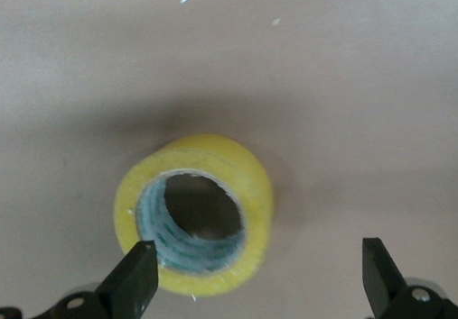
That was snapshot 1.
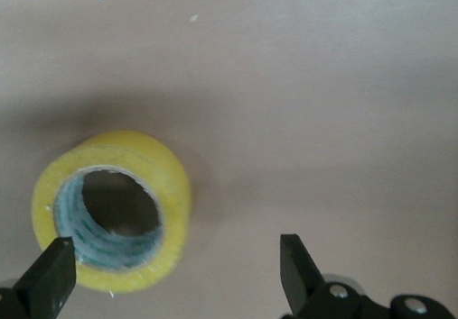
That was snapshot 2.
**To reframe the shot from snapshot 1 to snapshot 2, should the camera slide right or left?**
right

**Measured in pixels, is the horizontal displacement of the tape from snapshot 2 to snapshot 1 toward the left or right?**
right

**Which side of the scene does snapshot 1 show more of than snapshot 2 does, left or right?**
left

